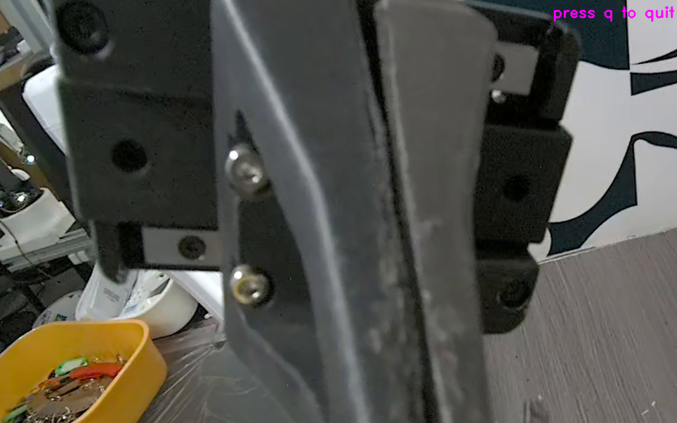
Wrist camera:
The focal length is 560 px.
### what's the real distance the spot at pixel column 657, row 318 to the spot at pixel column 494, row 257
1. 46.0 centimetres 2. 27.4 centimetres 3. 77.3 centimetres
1. 46.0 centimetres

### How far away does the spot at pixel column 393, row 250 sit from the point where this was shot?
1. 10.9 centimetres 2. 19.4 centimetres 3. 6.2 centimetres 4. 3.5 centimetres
3. 6.2 centimetres

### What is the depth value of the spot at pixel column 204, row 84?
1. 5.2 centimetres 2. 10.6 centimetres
2. 10.6 centimetres

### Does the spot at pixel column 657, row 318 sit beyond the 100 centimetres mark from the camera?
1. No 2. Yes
1. No

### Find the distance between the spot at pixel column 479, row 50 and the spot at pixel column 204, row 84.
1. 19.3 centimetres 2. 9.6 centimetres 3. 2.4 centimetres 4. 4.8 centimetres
4. 4.8 centimetres

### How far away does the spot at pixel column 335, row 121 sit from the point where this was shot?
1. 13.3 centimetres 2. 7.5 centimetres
2. 7.5 centimetres

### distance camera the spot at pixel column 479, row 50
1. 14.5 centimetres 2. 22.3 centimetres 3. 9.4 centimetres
3. 9.4 centimetres

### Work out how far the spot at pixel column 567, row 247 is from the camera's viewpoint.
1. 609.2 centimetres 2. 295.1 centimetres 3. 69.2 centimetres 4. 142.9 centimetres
3. 69.2 centimetres

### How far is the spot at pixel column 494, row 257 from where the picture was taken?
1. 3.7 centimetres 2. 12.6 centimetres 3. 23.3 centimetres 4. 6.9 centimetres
2. 12.6 centimetres

